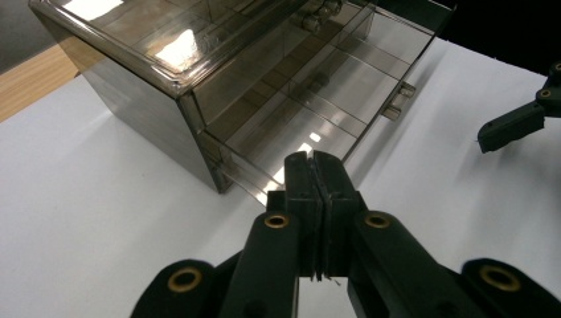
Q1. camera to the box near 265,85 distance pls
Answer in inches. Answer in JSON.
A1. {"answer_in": 7.2}

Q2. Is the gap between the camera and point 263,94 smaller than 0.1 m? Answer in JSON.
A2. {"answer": false}

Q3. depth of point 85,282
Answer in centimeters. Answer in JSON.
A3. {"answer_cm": 18.3}

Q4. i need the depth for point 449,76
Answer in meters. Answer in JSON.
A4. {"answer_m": 0.279}

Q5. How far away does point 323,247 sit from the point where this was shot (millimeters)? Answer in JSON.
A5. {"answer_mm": 81}

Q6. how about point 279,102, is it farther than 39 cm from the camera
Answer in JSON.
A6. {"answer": false}

